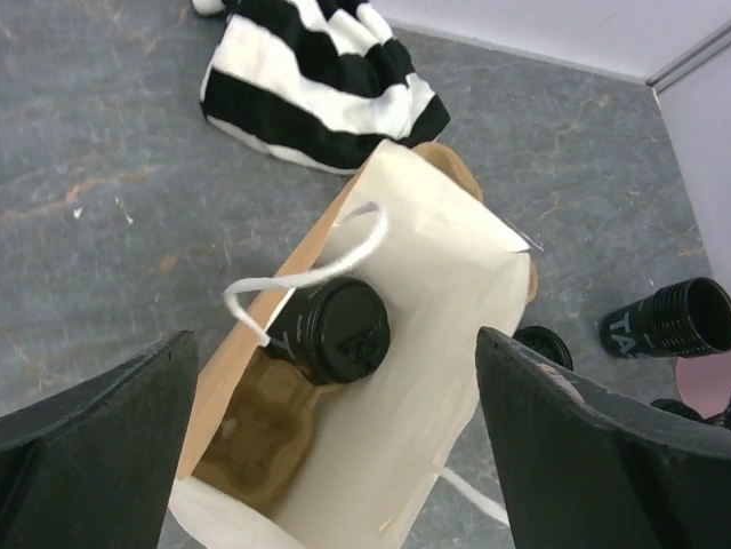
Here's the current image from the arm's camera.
<question>Work out how far the surface at [467, 350] is from the camera's viewpoint. I need it in inches. Answer in JSON.</question>
<answer>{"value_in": 12.8}</answer>
<question>camera-to-surface at [607, 344] minus camera-to-surface at [136, 127] (inches)? Answer in JSON.</question>
<answer>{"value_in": 6.2}</answer>
<question>Does the camera see the surface at [488, 56] from a shorter distance than the surface at [680, 332]? Answer in JSON.</question>
<answer>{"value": false}</answer>
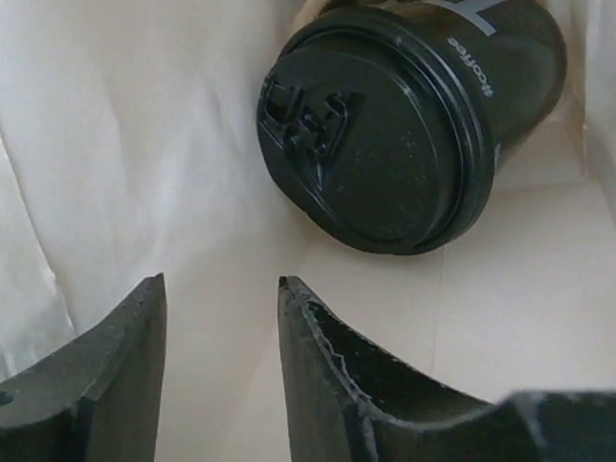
<question>Work out how far the surface at [339, 324] is from the camera's viewpoint. I need it in inches. Answer in JSON.</question>
<answer>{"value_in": 4.3}</answer>
<question>Does the camera see the surface at [60, 365] from a shorter distance than the surface at [83, 431]? Answer in JSON.</question>
<answer>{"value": false}</answer>
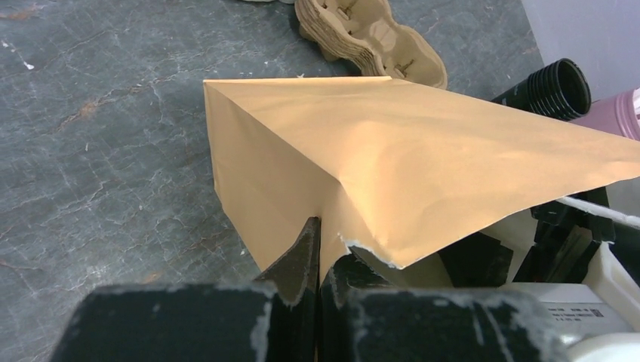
<question>Work out how far the surface at [373, 159] is from the camera's viewpoint. I need it in inches. Answer in JSON.</question>
<answer>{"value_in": 5.0}</answer>
<question>Does the camera see the surface at [242, 294] from a shorter distance than the surface at [502, 234]? Answer in JSON.</question>
<answer>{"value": true}</answer>
